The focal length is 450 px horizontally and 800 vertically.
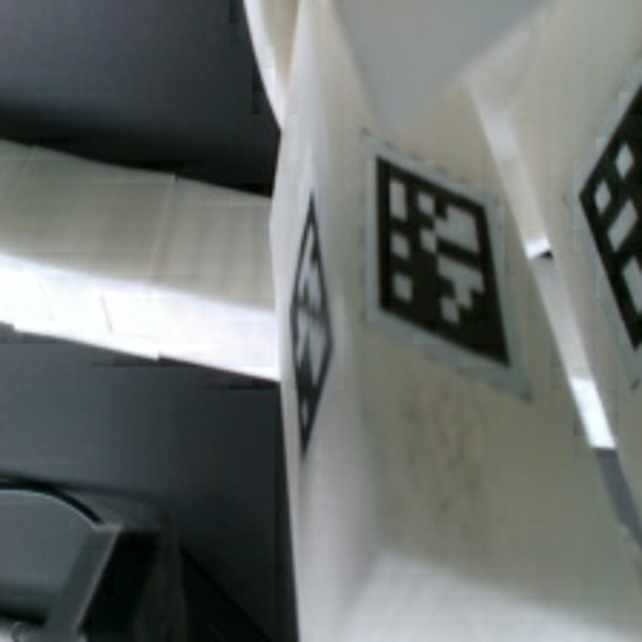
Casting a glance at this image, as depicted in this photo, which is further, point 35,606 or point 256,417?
point 35,606

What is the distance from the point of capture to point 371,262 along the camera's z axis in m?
0.07

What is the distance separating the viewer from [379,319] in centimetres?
6.8

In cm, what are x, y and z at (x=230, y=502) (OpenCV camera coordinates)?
(-5.6, 6.2, 26.5)

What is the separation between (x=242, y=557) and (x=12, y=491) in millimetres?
142

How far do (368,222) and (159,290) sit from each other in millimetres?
90

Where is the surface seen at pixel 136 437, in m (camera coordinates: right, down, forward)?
(-0.101, 0.036, 0.241)

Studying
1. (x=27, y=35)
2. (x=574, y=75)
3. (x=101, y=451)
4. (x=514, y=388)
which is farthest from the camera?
(x=101, y=451)

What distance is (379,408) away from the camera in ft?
0.20

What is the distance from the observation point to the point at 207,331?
14.9 centimetres

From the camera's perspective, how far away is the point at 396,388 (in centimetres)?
6.4

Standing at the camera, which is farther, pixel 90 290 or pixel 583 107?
pixel 90 290

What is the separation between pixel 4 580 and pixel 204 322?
1.026 ft

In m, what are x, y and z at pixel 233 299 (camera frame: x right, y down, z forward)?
(-0.029, -0.003, 0.143)

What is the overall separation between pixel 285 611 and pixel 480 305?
28.7cm

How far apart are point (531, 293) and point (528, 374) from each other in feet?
0.04

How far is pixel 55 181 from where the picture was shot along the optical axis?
0.15 meters

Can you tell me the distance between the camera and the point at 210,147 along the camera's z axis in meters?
0.16

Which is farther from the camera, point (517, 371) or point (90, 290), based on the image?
point (90, 290)

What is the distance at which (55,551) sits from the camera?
12.45 inches

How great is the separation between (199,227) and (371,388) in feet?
0.34

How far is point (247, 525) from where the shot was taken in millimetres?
276

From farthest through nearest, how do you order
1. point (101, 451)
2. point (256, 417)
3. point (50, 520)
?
1. point (50, 520)
2. point (101, 451)
3. point (256, 417)
